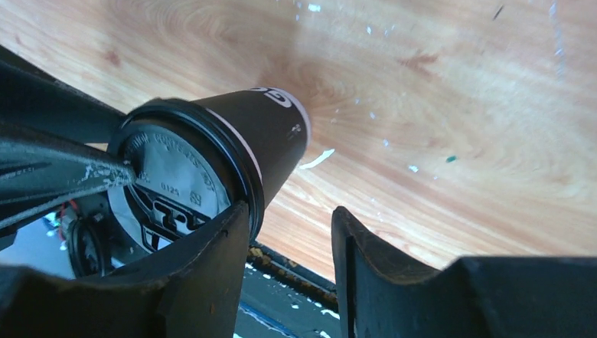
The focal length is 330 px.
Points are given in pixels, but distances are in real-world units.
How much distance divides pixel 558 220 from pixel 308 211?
17.4 centimetres

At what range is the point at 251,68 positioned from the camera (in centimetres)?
24.6

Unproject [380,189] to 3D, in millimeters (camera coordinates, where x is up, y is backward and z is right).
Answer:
(-15, -245, 62)

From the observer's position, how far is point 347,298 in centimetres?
9.3

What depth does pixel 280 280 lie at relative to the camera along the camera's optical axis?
0.34 meters

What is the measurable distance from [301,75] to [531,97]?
0.14 metres

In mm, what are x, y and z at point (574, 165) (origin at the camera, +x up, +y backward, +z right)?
(2, -188, 161)

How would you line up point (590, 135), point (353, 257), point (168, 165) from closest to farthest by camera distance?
point (353, 257) → point (168, 165) → point (590, 135)

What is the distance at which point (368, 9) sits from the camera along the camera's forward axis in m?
0.20

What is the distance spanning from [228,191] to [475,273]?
12.2 centimetres

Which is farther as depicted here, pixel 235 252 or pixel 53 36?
pixel 53 36

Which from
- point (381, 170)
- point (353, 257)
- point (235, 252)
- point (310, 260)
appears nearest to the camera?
point (353, 257)

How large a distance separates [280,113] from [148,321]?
0.16m

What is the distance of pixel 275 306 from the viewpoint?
351 mm

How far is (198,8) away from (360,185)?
0.18 metres

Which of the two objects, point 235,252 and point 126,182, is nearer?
point 235,252

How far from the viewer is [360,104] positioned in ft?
0.74

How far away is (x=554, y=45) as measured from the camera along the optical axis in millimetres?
170

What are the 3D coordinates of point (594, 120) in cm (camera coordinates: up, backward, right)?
(2.6, -17.6, 16.2)

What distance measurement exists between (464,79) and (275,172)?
125 millimetres

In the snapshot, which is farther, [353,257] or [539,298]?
[353,257]

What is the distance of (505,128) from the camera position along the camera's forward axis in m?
0.20

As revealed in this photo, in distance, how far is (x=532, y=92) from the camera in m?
0.18
